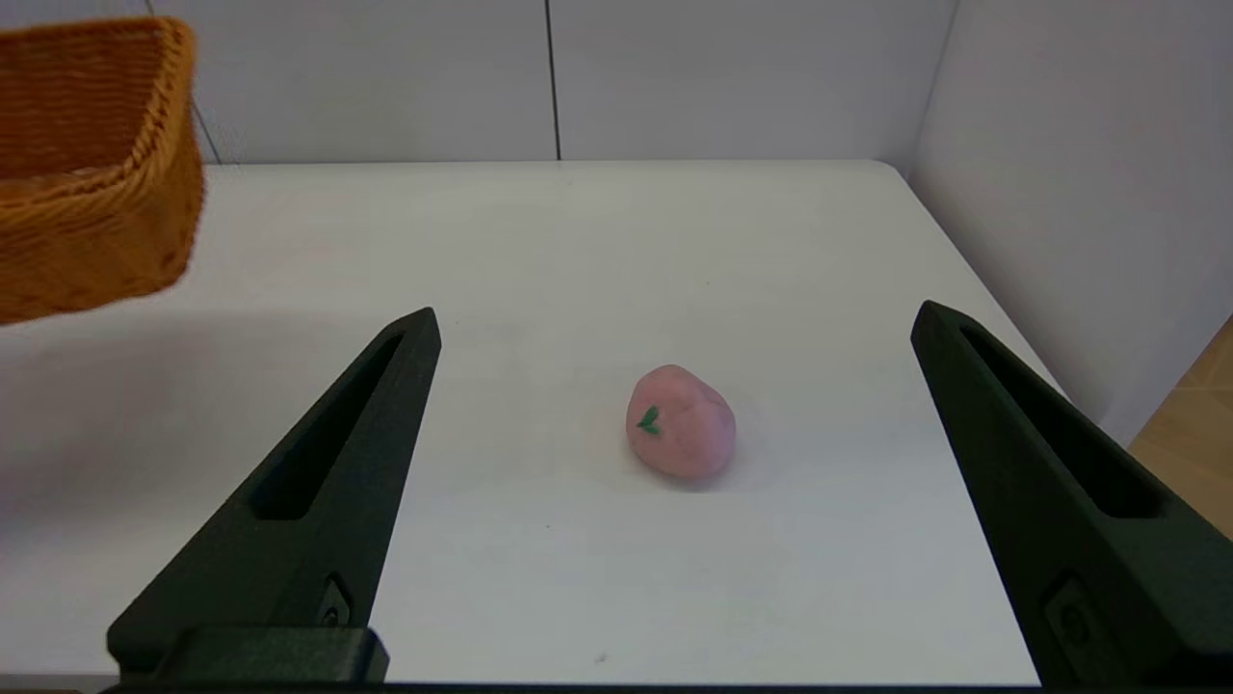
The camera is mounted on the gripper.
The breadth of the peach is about 65 mm.
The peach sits 332 mm from the camera.
